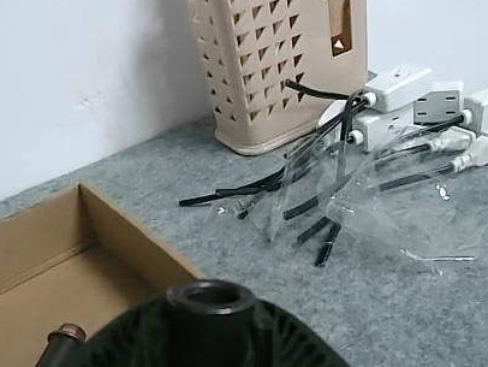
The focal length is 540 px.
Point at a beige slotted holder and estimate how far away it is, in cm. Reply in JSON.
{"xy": [277, 28], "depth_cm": 41.6}
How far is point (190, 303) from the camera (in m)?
0.114
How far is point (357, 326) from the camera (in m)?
0.277
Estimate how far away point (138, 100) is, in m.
0.504
